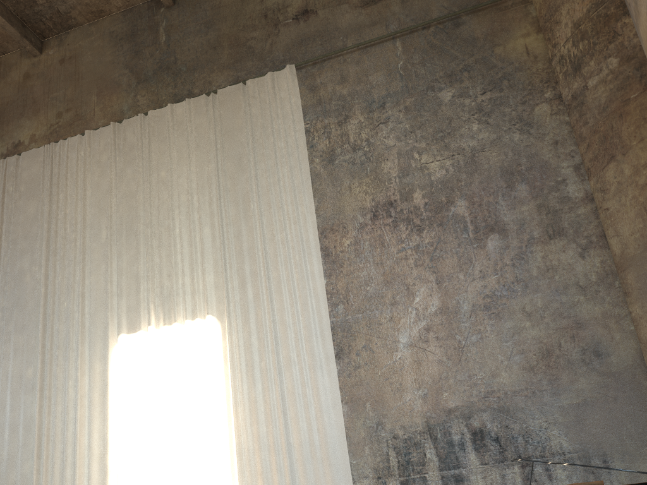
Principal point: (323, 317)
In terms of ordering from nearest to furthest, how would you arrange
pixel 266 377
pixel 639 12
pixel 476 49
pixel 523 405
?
pixel 639 12 < pixel 523 405 < pixel 266 377 < pixel 476 49

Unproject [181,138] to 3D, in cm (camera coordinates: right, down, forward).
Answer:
(-254, -319, 990)

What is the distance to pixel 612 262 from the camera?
292 inches

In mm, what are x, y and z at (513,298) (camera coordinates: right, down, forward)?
(2622, -265, 7669)

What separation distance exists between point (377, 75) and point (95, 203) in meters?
5.46

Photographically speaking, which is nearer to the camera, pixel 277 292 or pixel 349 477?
pixel 349 477

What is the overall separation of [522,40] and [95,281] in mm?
8022

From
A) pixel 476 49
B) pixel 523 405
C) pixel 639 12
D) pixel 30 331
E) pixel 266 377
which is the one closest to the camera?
pixel 639 12

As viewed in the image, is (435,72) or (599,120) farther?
(435,72)

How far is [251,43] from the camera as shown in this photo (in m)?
10.3

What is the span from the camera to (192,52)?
1063 centimetres

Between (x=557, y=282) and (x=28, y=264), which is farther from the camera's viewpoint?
(x=28, y=264)

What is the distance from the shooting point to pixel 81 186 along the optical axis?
33.8 feet

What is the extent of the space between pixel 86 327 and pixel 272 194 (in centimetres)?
389

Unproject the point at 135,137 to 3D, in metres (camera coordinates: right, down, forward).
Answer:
(-3.46, -3.31, 10.23)

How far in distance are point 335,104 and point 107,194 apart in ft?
14.4

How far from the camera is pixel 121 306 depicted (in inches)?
364

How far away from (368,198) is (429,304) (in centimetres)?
201

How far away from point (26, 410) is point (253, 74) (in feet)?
23.2

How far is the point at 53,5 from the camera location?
11214 millimetres

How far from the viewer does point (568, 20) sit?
318 inches

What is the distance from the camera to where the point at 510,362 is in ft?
24.4

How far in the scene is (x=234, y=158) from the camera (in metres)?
9.45
